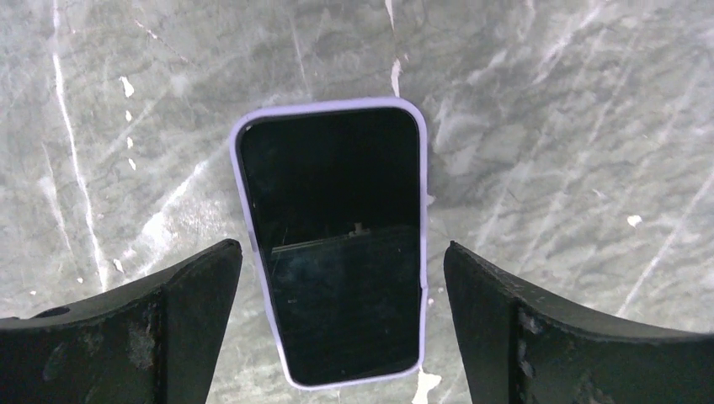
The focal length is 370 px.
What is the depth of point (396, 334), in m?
0.19
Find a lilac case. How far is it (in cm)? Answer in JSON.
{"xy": [385, 101], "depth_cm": 14.5}
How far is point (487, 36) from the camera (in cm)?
13.9
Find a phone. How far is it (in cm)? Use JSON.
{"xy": [328, 156], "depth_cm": 14.9}
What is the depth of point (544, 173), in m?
0.17
